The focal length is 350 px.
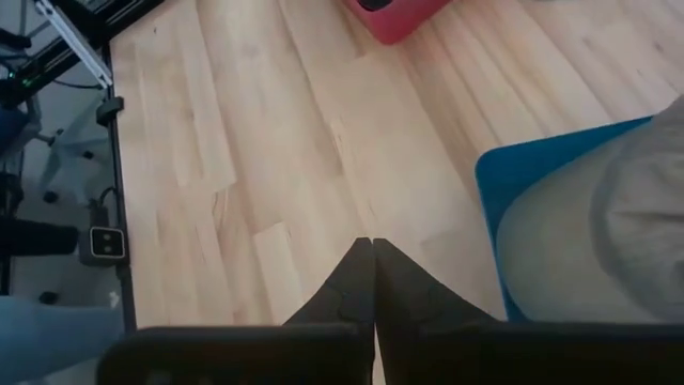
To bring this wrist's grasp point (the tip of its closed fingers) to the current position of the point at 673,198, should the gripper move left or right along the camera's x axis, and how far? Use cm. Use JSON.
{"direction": "right", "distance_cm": 19.3}

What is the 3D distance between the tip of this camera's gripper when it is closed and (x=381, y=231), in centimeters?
26.5

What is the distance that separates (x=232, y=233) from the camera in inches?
17.25

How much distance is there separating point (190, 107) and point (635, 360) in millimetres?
575

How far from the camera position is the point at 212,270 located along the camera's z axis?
0.435m

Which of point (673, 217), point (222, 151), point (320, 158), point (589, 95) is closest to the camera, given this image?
point (673, 217)

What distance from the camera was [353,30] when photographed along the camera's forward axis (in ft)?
1.496

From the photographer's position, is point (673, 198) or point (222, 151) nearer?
point (673, 198)

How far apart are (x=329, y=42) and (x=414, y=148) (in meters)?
0.198

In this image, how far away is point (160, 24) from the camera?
612 mm

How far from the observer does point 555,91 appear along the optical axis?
0.346 meters

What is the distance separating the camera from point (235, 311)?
16.05 inches

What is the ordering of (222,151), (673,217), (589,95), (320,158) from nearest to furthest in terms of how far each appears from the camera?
(673,217) → (589,95) → (320,158) → (222,151)

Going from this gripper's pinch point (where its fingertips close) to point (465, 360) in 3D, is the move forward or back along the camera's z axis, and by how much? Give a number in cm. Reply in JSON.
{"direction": "back", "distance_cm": 6.4}

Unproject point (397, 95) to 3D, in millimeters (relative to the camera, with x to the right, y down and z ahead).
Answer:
(68, -117, 407)

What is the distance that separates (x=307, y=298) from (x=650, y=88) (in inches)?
15.39

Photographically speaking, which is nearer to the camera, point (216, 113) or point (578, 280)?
point (578, 280)

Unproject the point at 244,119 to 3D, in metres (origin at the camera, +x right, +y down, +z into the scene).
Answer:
(-0.132, -0.106, 0.482)

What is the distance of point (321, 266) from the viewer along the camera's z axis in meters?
0.385

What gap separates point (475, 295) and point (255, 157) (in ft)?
1.009

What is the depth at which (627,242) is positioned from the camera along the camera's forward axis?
0.713 ft

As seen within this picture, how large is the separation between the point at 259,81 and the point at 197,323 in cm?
33.0

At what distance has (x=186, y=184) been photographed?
1.601 ft

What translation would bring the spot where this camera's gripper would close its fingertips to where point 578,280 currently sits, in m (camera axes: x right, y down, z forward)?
(0.168, 0.045, 0.147)

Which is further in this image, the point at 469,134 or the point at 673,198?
the point at 469,134

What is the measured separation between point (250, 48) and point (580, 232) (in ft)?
1.557

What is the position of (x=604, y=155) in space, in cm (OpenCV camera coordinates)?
(20.2, -3.0, 26.2)
